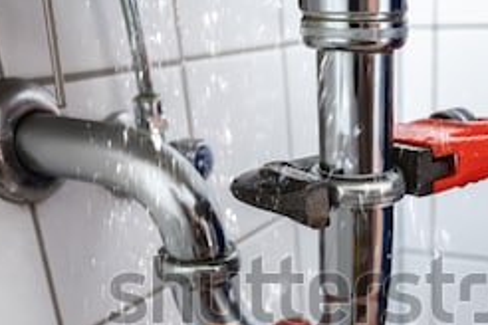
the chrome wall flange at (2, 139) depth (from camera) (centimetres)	67.0
